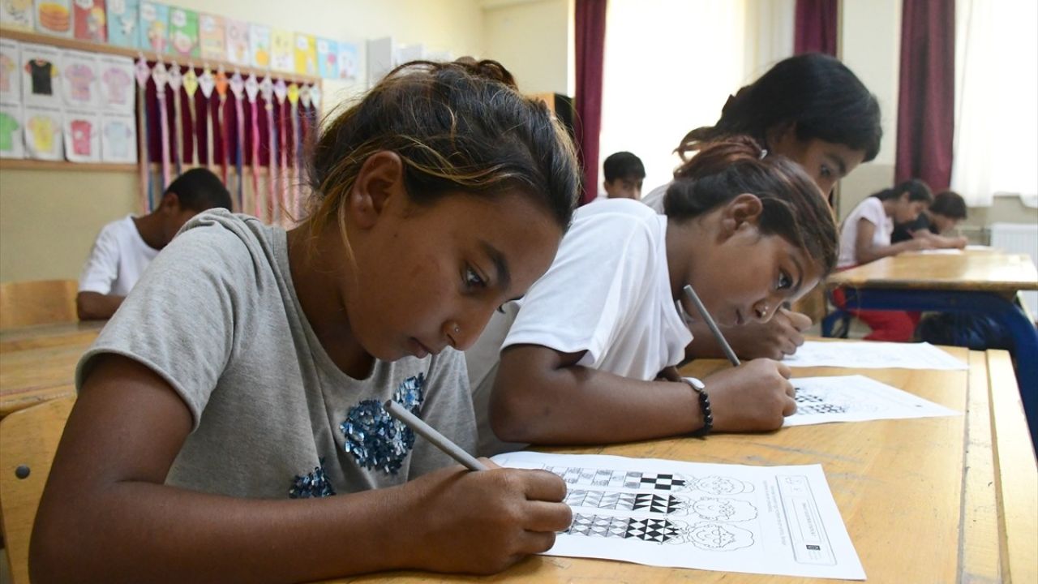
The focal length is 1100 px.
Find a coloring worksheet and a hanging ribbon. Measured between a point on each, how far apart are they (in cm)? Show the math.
Coloring worksheet: at (699, 514), depth ≈ 83.4 cm
Hanging ribbon: at (143, 140), depth ≈ 319.8 cm
Difference across the image ≈ 137.3 cm
Depth difference = 319.8 − 83.4 = 236.4 cm
Total distance = √(difference across the image² + depth difference²) = √(137.3² + 236.4²) = 273.4 cm
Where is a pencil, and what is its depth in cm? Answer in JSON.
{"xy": [433, 436], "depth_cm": 79.2}
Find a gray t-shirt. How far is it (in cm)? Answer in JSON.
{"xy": [272, 375], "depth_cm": 85.3}
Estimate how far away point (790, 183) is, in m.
1.282
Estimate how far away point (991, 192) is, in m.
4.389
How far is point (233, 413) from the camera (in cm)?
84.1
